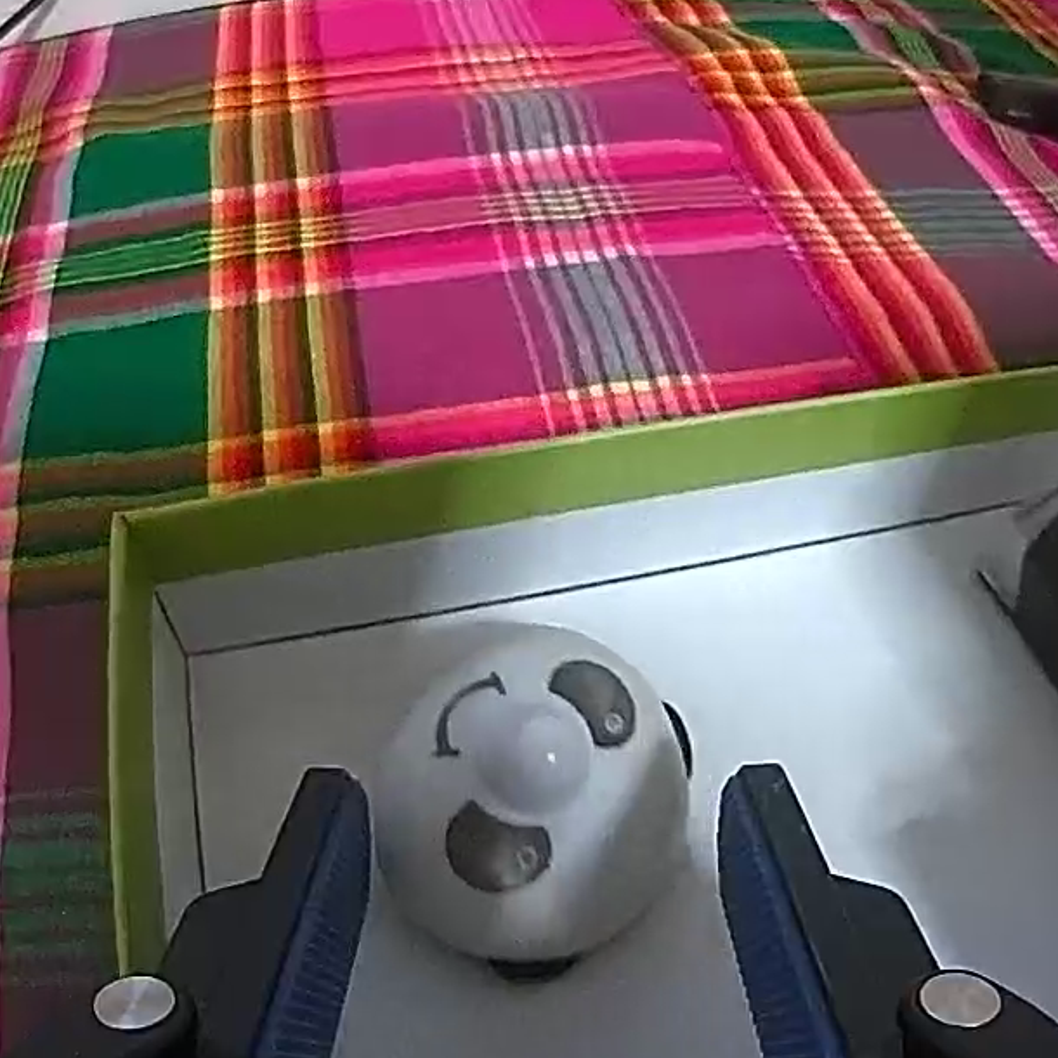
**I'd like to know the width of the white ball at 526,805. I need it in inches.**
1.7 inches

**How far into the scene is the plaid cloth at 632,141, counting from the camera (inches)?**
10.0 inches

